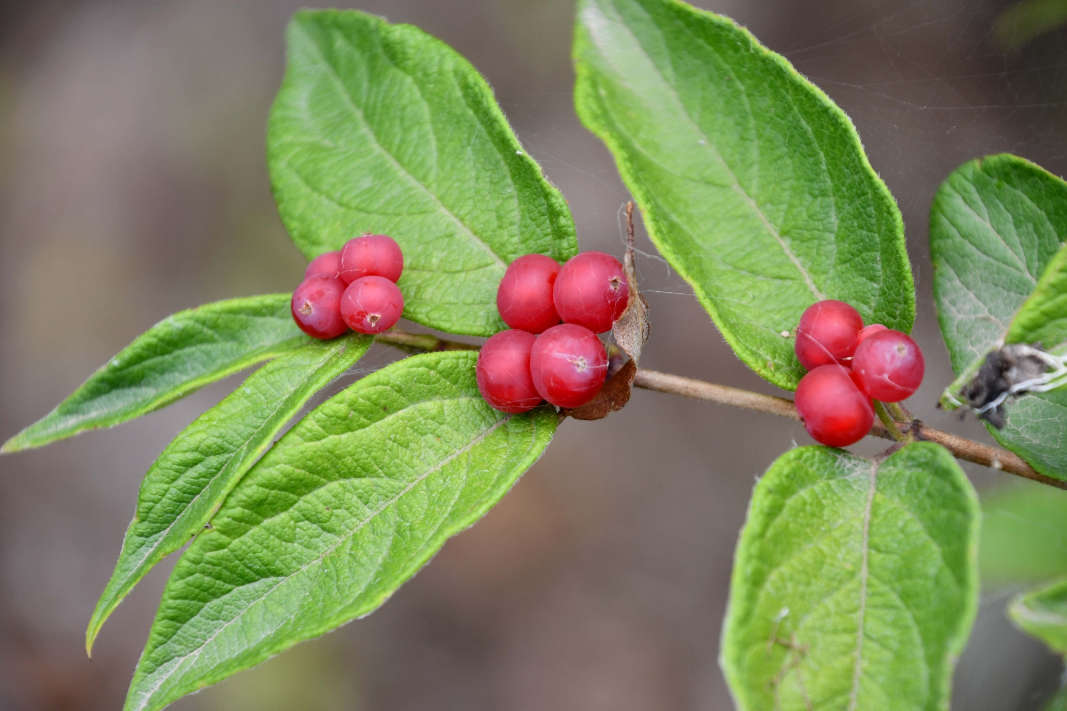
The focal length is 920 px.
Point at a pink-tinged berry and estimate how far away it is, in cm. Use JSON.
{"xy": [508, 372], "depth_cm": 6.6}
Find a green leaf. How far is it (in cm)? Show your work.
Location: (408, 164)
Edges: (289, 27), (504, 327)
Size in pixels = sqrt((504 - 289)**2 + (327 - 27)**2) = 369 px
Actual size ~ 3.2 cm
Distance = focal length * actual size / size in pixels = 920 * 3.2 / 369 = 8.0 cm
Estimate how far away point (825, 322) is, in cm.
6.6
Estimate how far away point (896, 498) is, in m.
0.061
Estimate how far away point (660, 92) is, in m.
0.072
